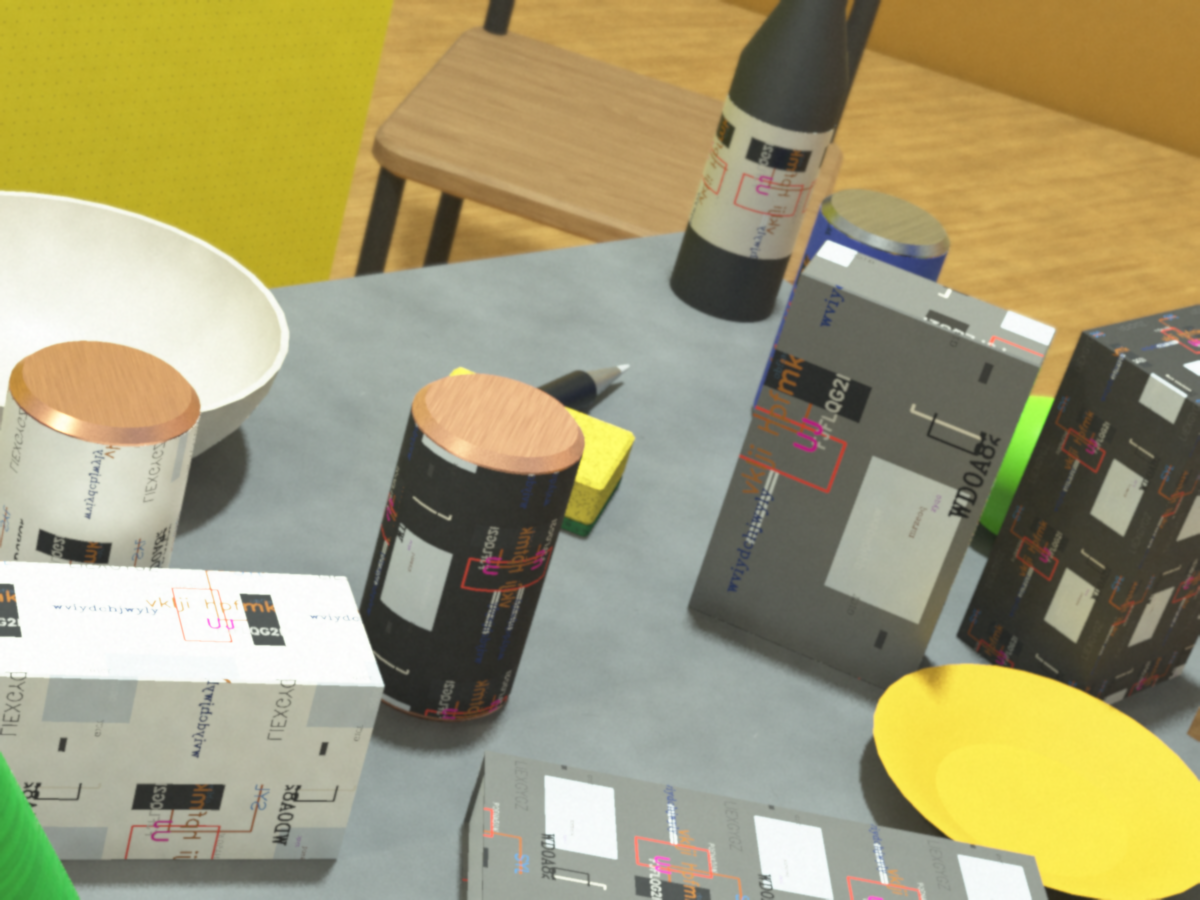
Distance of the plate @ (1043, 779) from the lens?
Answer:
Around 96.2 cm
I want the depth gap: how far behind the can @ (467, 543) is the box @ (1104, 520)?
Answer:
Around 13.2 cm
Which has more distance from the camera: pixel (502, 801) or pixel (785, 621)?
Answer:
Pixel (785, 621)
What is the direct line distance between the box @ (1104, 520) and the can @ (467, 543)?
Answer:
Around 29.3 cm
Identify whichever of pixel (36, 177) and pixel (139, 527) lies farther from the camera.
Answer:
Pixel (36, 177)
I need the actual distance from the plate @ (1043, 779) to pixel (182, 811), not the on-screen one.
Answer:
Around 37.2 cm
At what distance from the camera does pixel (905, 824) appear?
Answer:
Around 91.6 cm
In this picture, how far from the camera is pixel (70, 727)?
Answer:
Around 74.4 cm
